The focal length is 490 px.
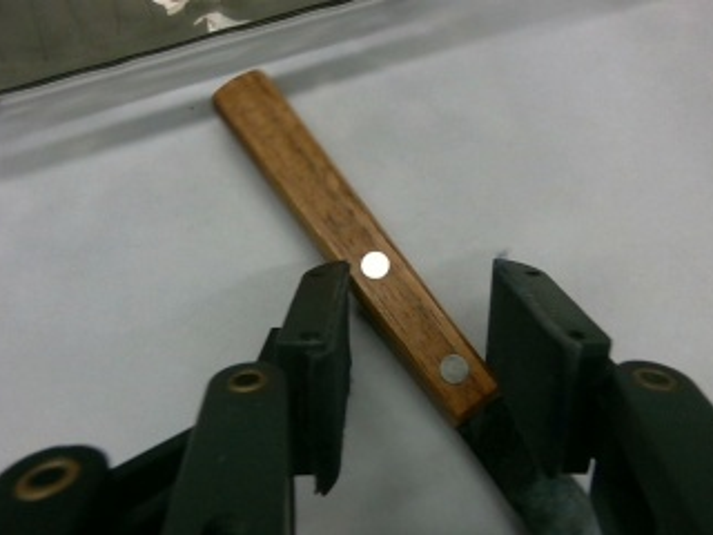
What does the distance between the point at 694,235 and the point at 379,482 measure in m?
0.10

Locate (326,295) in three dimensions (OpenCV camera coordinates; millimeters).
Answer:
(-5, 5, 82)

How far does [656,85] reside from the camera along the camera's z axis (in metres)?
0.13

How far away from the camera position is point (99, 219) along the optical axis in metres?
0.12

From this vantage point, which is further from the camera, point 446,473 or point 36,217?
point 36,217

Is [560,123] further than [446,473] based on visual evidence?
Yes

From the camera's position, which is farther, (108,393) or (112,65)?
(112,65)

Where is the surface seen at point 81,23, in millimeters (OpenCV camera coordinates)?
(-67, -60, 121)

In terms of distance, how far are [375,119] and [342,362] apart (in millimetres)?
76

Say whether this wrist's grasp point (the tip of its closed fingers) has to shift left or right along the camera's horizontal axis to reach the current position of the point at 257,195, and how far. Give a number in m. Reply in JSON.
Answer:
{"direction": "left", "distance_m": 0.040}

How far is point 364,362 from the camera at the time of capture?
0.356 ft

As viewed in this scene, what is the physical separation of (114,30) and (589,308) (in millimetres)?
136

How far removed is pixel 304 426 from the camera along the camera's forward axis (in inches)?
2.66

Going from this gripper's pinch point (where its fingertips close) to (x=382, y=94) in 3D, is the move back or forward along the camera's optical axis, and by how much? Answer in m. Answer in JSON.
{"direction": "forward", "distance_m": 0.019}

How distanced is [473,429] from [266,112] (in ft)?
0.26

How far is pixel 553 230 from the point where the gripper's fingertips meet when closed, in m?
0.04

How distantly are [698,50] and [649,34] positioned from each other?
0.01 meters

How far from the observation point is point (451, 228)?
0.388ft

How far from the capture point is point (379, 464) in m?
0.10

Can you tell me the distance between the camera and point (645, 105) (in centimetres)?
12.7

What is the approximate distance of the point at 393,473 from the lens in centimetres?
10.1

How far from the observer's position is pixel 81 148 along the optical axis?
5.13 inches

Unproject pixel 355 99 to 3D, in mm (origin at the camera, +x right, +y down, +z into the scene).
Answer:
(0, -46, 132)

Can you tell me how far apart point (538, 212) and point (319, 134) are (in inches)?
2.35

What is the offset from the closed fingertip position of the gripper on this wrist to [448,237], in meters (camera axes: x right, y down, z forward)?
(0.007, -0.015, 0.005)
